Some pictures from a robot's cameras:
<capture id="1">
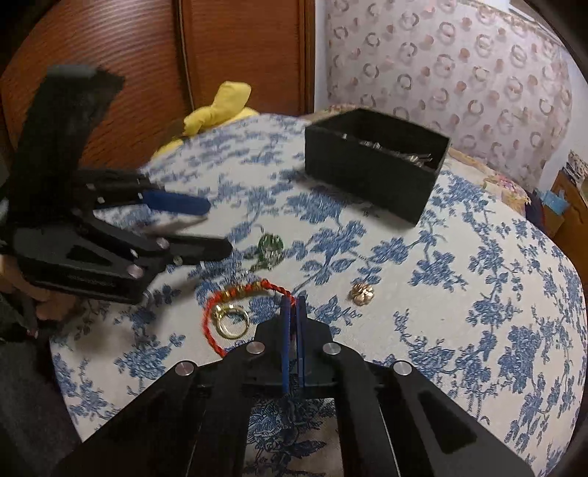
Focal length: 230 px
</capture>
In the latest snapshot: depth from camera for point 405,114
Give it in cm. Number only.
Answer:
157.2
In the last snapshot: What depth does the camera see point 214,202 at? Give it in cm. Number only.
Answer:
21.3
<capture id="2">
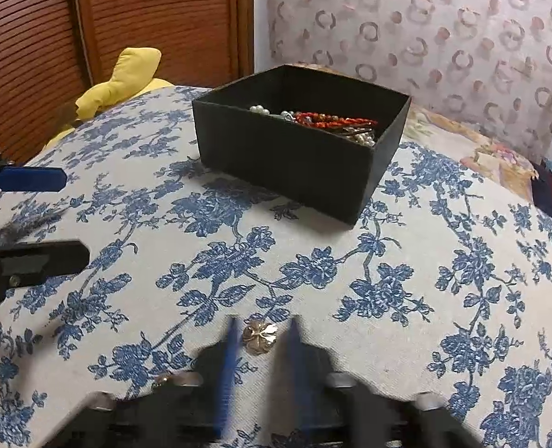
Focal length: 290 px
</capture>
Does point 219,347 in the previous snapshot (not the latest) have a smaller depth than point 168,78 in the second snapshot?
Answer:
yes
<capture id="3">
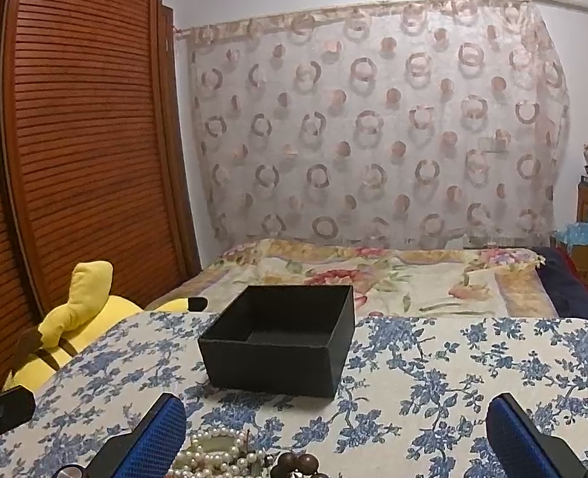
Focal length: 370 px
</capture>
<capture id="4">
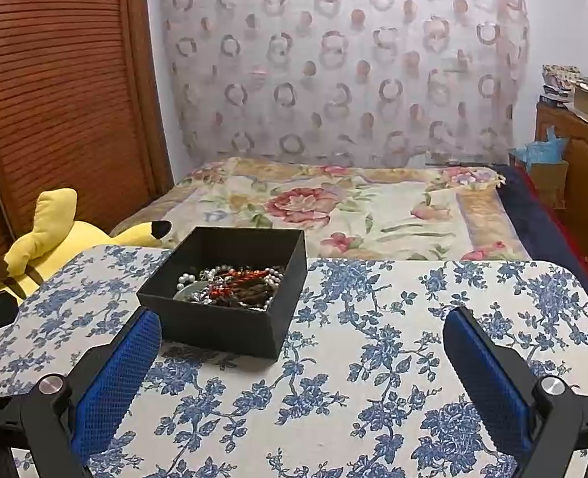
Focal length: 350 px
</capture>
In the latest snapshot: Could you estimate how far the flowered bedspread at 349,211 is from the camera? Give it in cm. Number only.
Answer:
115.3
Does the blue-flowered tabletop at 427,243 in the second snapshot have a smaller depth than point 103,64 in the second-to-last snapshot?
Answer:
yes
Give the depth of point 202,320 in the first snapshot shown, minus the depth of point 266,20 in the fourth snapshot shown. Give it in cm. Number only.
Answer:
-169.5
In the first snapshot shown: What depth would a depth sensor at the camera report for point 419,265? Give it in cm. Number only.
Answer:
15.6
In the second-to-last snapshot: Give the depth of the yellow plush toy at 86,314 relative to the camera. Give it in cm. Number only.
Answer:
69.8
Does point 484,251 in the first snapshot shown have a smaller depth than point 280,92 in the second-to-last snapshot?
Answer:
yes
